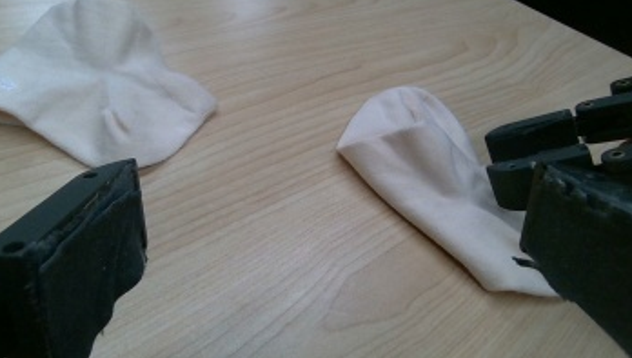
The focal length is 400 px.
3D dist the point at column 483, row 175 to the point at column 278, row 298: 12.6 cm
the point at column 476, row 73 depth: 31.8 cm
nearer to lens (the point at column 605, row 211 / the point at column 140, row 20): the point at column 605, row 211
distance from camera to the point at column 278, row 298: 14.2 cm
